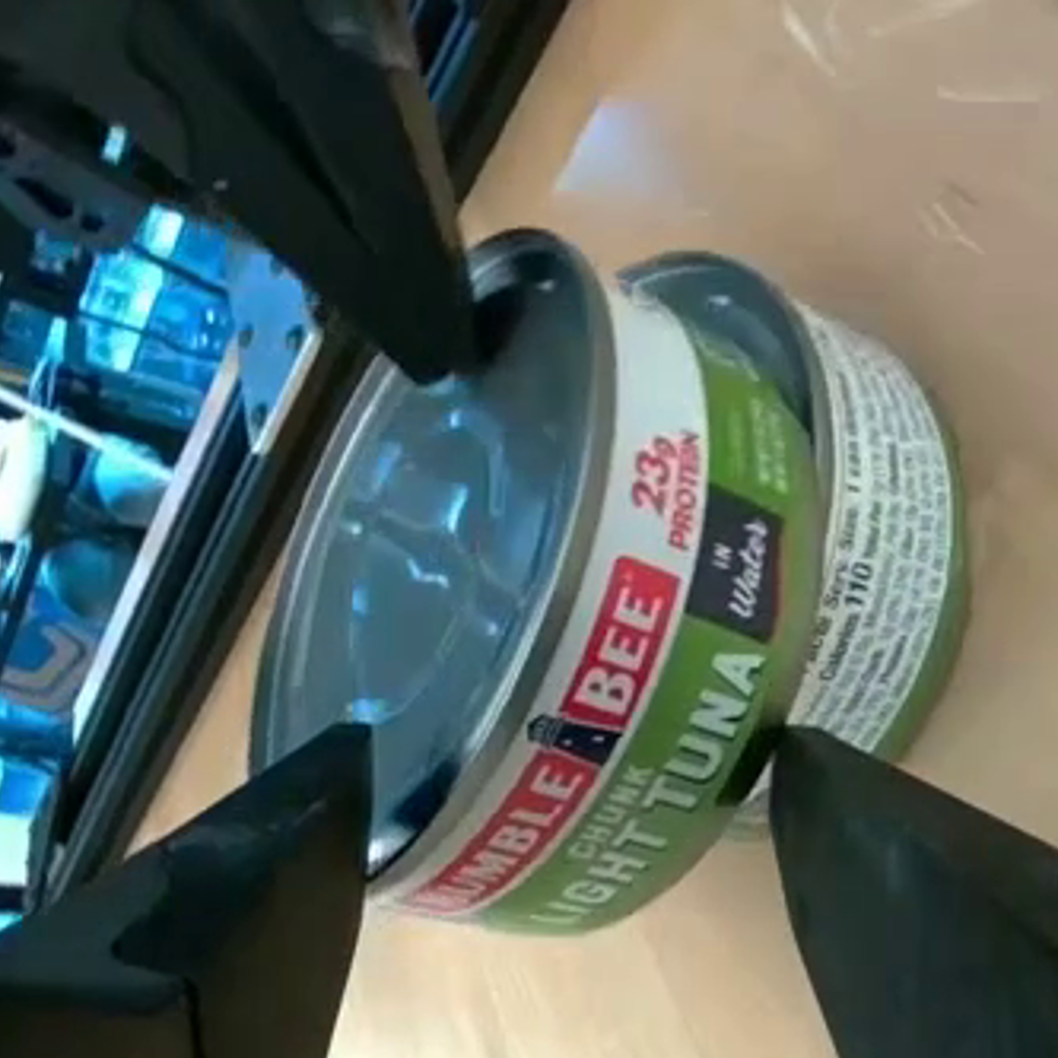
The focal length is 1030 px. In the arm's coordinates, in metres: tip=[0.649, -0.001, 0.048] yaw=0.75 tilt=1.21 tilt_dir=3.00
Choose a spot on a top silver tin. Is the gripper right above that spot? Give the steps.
Top silver tin: at (573, 573)
Spot straight below the gripper: (584, 762)
Offset right in the image ~ 0.014 m
Offset up in the image ~ 0.014 m
Image right, in the arm's axes = (cos(yaw), sin(yaw)) = (cos(0.75), sin(0.75)) = (0.732, 0.682)
Image up, in the arm's axes = (-sin(yaw), cos(yaw)) = (-0.682, 0.732)
Move = offset right * image right + offset up * image up = 0.014 * (0.732, 0.682) + 0.014 * (-0.682, 0.732) = (0.001, 0.020) m
Goal = tip + move = (0.649, -0.001) + (0.001, 0.020) = (0.650, 0.019) m
Length of the move = sqrt(0.001**2 + 0.020**2) = 0.02002 m
Lined up (within 0.02 m)? 0.02002 >= 0.02, so no
